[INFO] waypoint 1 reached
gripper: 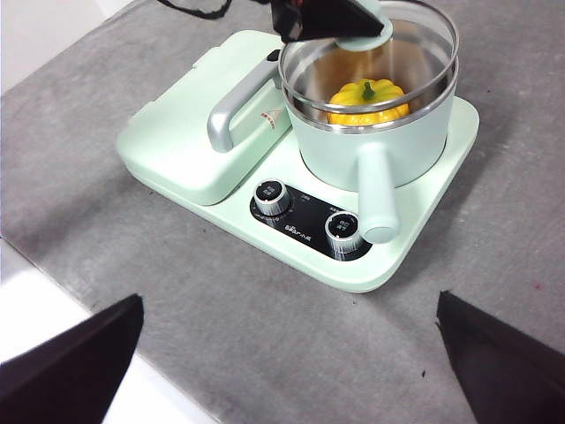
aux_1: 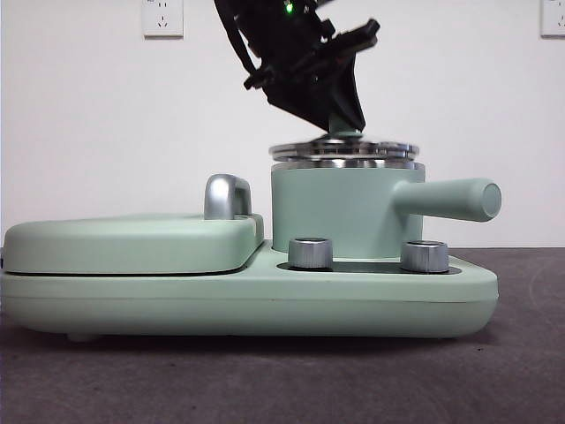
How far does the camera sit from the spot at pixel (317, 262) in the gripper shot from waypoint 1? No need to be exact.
Close to 36 cm.
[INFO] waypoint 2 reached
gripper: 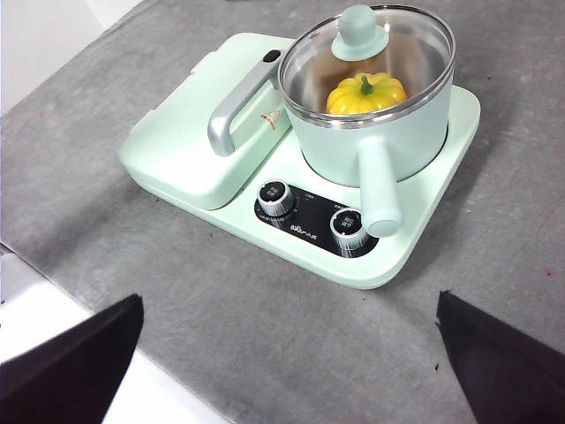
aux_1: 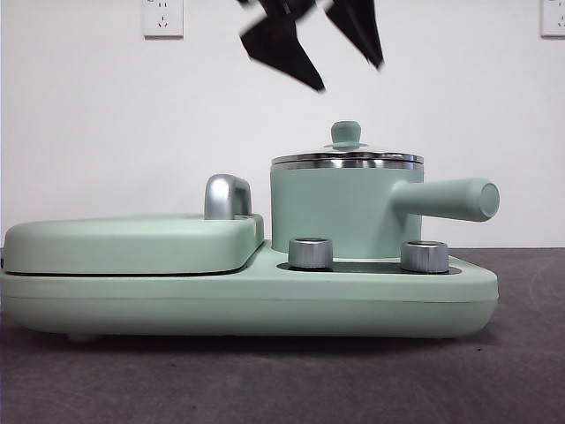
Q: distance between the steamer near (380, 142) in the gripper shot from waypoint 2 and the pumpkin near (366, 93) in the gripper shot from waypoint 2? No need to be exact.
About 8 cm apart.
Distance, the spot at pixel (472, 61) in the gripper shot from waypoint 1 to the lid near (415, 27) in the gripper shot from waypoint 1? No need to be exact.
About 23 cm, straight-line.
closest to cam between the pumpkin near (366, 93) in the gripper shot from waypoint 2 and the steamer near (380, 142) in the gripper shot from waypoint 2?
That's the steamer.
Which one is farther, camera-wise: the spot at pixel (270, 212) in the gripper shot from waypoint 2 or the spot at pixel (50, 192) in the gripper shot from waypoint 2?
My answer is the spot at pixel (50, 192) in the gripper shot from waypoint 2.
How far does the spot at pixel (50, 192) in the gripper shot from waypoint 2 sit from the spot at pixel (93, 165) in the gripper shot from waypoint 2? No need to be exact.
Around 7 cm.
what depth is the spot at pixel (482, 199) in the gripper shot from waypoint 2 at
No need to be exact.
41 cm, roughly.
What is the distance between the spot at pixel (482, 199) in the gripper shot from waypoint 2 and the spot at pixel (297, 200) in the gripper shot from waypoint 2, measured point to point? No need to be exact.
approx 19 cm
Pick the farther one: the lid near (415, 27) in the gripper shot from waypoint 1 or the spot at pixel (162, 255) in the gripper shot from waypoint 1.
Farther: the spot at pixel (162, 255) in the gripper shot from waypoint 1
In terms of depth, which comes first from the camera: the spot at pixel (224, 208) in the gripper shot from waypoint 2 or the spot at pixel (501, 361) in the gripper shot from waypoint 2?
Going with the spot at pixel (501, 361) in the gripper shot from waypoint 2.
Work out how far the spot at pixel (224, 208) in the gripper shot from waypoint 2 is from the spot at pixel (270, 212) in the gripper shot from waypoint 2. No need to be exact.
Somewhere around 6 cm.
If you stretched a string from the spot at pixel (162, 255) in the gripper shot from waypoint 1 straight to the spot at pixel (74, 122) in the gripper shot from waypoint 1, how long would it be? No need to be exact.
Estimated: 35 cm.
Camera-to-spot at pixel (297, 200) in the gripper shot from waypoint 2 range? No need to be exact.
The camera is 40 cm from the spot at pixel (297, 200) in the gripper shot from waypoint 2.
